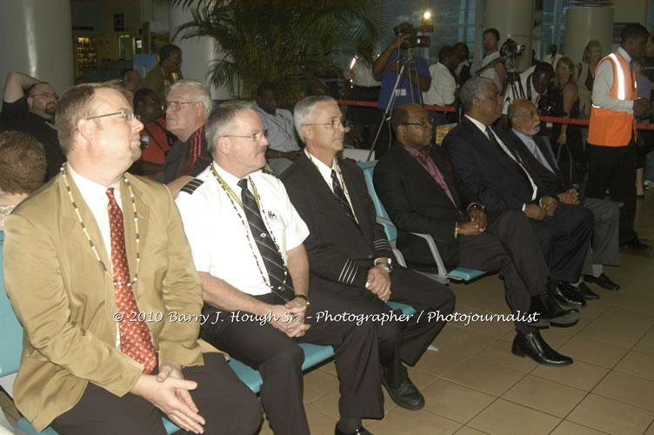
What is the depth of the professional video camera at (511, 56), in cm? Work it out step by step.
Edge pixels: (517, 42), (507, 68)
True span ≈ 31.7 cm
Span in pixels = √((517 - 507)² + (68 - 42)²) = 28 px
Focal length ≈ 620 px
Distance from the camera = focal length · true span / span in pixels = 620 · 31.7 / 28 = 701.9 cm
